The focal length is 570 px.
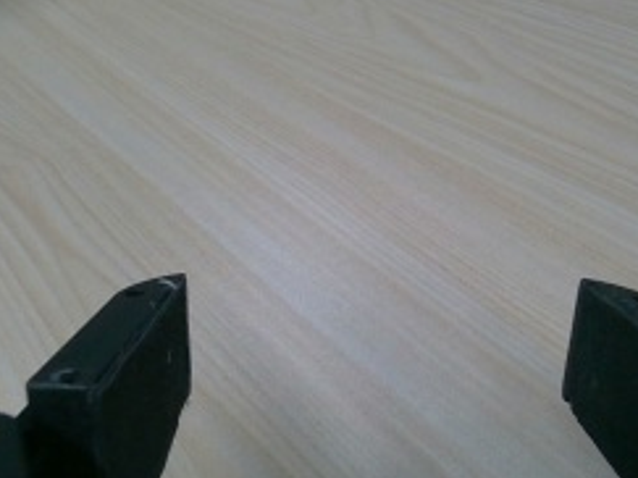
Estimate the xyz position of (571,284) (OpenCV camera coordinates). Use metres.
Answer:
(0.073, 0.013, 0.165)

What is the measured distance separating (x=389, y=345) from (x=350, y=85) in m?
0.128

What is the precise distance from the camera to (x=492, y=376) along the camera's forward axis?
146mm

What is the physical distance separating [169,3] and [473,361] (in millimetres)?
248

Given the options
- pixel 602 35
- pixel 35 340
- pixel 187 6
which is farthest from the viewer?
pixel 187 6

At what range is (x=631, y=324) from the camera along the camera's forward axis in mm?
82

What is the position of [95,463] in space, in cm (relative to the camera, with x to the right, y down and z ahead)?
(-2.6, 2.6, 6.5)

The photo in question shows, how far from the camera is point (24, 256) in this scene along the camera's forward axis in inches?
7.27

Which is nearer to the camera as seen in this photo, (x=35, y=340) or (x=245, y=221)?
(x=35, y=340)

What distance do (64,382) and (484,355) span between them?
11.3cm

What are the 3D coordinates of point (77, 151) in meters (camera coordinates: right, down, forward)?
(-0.093, -0.034, 0.221)

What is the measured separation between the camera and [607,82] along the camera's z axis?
0.234 metres

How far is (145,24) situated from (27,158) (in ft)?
0.343

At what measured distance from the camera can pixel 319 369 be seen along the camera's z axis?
0.150 m

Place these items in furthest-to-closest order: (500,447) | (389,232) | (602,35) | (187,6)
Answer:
(187,6) > (602,35) > (389,232) > (500,447)

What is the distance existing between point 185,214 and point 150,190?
0.019 metres

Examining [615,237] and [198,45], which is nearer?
[615,237]

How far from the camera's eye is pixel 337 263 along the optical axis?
0.175 meters

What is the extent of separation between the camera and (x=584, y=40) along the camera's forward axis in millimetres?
257

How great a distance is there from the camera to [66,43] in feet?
0.919

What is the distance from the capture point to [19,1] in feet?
1.039

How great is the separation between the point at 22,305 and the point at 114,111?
0.326 feet
